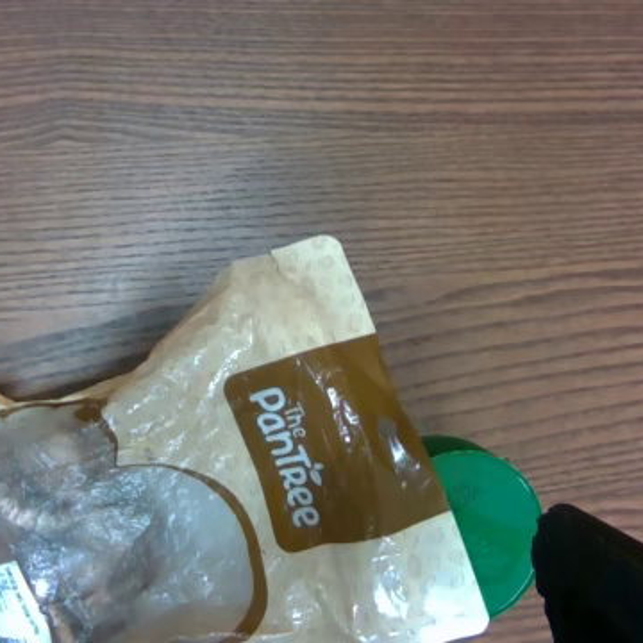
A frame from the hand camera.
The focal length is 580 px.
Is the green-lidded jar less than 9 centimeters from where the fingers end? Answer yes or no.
No

